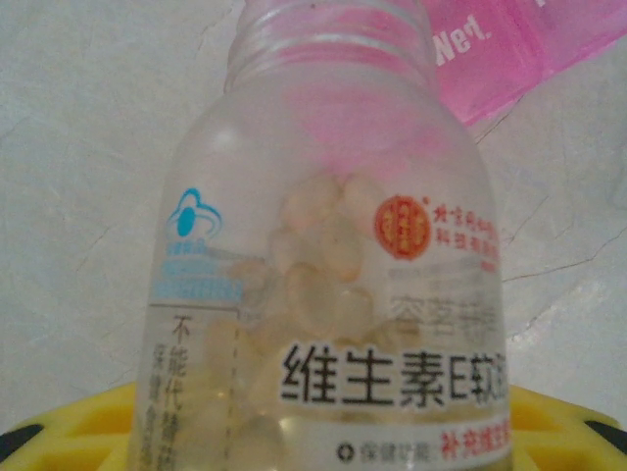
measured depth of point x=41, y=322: 11.7 cm.
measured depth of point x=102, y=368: 11.7 cm.
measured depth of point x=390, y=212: 5.7 cm.
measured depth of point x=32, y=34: 11.4 cm.
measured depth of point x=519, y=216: 11.6 cm.
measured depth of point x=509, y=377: 11.8 cm.
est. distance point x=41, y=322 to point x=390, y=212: 11.5 cm.
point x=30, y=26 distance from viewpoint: 11.4 cm.
